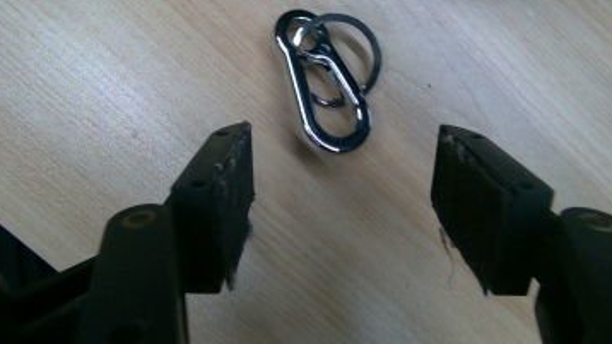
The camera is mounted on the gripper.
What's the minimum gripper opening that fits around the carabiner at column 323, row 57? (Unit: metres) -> 0.031 metres
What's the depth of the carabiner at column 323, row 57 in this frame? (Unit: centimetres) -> 11.8 centimetres
